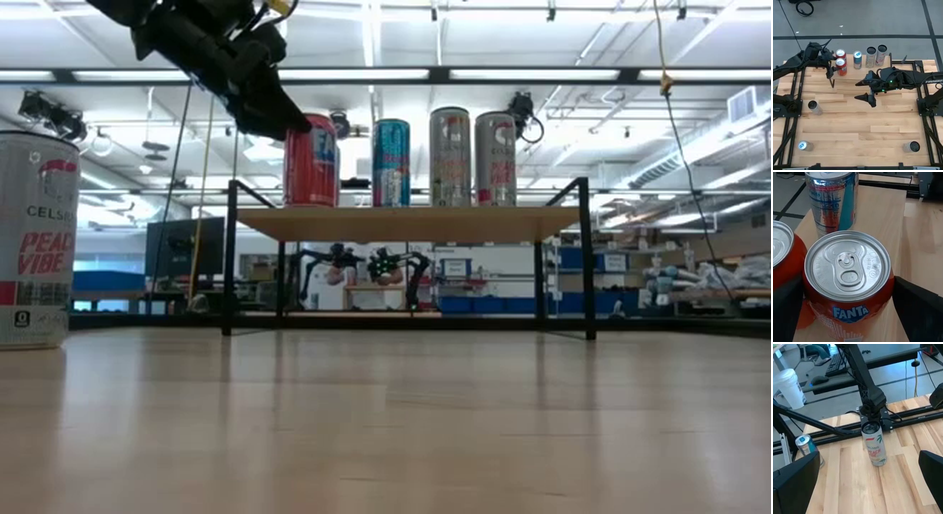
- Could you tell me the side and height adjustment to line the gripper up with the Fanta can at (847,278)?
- 0.4 cm to the left, 1.4 cm up.
